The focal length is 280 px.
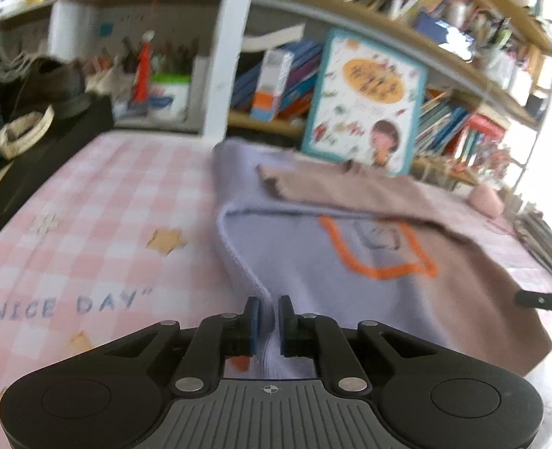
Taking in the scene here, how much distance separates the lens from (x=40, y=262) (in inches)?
7.03

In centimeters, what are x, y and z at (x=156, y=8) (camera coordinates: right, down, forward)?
(-32.4, -60.0, 54.1)

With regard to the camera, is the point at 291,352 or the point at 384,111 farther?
the point at 384,111

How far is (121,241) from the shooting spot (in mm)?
225

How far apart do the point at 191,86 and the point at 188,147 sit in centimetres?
18.5

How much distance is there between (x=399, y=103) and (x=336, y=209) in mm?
372

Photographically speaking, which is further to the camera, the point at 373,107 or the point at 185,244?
the point at 373,107

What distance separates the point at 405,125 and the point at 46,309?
0.644m

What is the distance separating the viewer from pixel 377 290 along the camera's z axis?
21.8 cm

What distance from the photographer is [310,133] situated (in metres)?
0.510

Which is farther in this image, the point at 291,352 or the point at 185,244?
the point at 185,244

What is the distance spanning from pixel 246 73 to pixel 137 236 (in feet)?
1.428

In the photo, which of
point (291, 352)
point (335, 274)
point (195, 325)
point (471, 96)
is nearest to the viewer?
point (291, 352)

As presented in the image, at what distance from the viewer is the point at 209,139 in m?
0.461

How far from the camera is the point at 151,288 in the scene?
19.3 centimetres

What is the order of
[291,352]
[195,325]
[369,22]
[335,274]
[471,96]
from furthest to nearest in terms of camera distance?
[471,96] > [369,22] > [335,274] > [195,325] > [291,352]

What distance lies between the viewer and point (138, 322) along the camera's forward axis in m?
0.166

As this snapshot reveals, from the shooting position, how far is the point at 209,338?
8.1 cm

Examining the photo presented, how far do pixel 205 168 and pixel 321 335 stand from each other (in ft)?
1.067

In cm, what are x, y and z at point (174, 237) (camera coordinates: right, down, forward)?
(-9.3, 1.2, 24.4)

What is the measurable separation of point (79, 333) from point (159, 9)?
801 mm

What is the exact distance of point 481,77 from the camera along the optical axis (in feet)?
1.765

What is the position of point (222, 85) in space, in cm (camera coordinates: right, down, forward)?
(-9.4, -25.0, 44.8)
